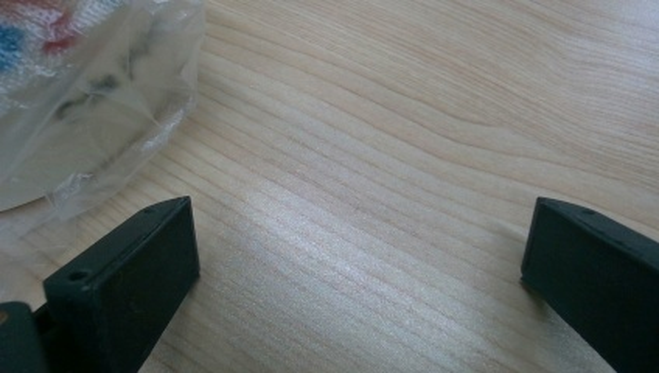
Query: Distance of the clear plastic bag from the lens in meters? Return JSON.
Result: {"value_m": 0.085}
